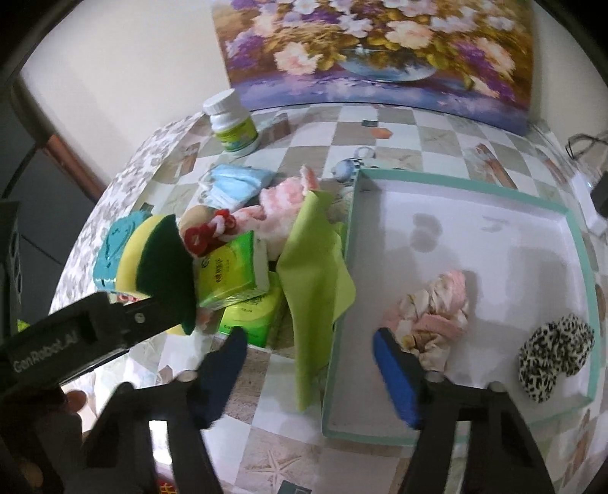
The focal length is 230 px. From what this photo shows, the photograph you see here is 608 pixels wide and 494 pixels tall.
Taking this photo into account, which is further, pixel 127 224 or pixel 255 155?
pixel 255 155

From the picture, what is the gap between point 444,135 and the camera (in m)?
0.261

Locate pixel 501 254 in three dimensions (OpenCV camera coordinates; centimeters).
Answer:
(19.4, -1.4, 17.4)

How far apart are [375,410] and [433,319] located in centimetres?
8.1

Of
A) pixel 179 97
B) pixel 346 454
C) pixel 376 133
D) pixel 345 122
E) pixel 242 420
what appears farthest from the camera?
pixel 179 97

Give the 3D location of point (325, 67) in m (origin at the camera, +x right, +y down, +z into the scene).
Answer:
(0.030, -0.353, 0.298)

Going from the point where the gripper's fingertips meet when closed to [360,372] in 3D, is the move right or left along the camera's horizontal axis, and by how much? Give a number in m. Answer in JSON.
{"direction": "right", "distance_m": 0.040}

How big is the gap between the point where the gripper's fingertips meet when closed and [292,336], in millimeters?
67

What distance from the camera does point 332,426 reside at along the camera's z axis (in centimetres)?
14.9

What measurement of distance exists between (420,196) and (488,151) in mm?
176

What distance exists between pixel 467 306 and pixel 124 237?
0.975 ft

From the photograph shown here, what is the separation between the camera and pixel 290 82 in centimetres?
33.5

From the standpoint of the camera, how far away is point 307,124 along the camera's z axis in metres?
0.327

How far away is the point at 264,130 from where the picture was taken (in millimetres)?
347

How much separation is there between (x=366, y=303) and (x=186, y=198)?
0.293 m

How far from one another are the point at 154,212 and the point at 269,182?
207 mm

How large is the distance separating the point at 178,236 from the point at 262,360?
129 mm

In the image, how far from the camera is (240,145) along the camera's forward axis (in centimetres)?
30.0

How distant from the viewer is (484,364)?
0.460 ft

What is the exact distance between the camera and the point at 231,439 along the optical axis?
0.505 feet

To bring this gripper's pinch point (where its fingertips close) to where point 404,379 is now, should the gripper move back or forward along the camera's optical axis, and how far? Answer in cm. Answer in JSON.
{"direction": "back", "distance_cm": 5.5}

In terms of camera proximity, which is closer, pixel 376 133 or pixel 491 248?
pixel 491 248

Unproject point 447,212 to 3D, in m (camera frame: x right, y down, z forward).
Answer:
(0.144, -0.058, 0.206)

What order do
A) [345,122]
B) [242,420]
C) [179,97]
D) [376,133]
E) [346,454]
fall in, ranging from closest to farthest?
[346,454] < [242,420] < [376,133] < [345,122] < [179,97]

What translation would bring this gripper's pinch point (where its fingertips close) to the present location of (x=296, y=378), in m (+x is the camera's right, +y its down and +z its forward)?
(-0.010, 0.046, 0.030)

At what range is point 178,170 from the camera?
0.345 metres

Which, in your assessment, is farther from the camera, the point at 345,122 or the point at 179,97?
the point at 179,97
